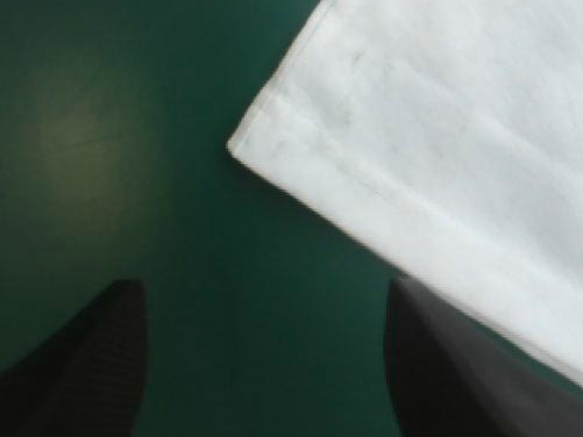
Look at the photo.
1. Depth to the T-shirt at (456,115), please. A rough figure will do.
7 inches.
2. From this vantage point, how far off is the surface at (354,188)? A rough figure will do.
7 inches.
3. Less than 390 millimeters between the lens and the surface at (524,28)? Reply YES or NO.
YES.
